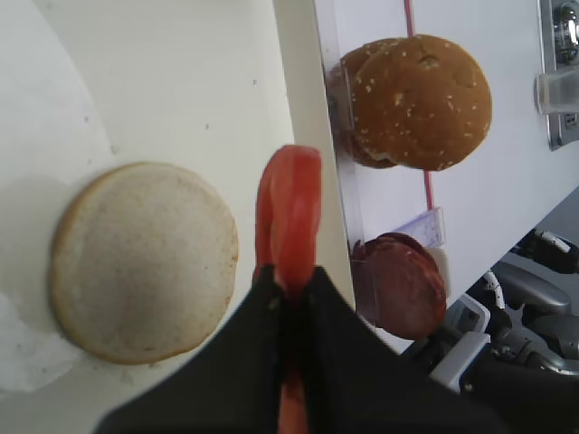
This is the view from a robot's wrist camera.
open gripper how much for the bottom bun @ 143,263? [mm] The bottom bun @ 143,263: about 83 mm.
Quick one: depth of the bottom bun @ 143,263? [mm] Looks like 187 mm.
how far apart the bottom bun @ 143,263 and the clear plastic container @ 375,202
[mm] ~217 mm
